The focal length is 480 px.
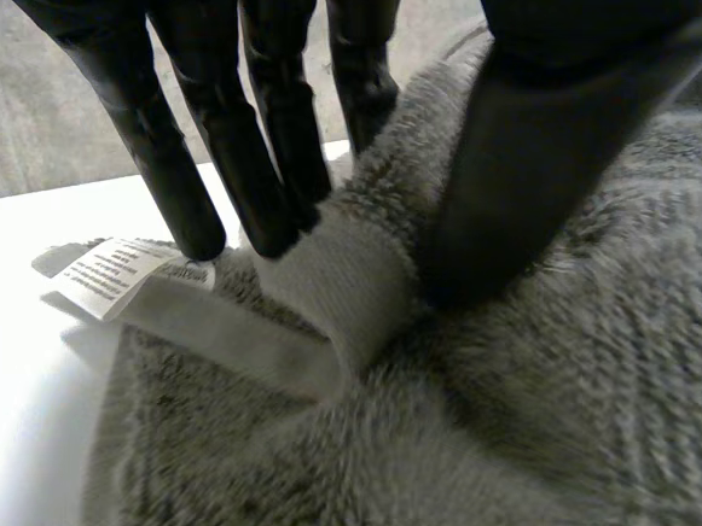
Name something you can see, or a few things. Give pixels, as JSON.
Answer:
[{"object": "white label", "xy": [115, 274]}, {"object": "towel", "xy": [545, 413]}]

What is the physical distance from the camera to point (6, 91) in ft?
1.521

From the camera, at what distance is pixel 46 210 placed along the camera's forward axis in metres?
0.416

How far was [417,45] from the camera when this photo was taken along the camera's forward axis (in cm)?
79.1

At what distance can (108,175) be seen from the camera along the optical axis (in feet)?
1.765

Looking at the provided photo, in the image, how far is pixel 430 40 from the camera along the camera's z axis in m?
0.808

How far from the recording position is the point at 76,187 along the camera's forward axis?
50.2cm

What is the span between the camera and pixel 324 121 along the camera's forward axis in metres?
0.709

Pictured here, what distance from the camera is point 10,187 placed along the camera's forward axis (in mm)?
482

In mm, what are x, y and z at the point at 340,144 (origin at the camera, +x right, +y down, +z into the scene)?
(-16, -173, 692)
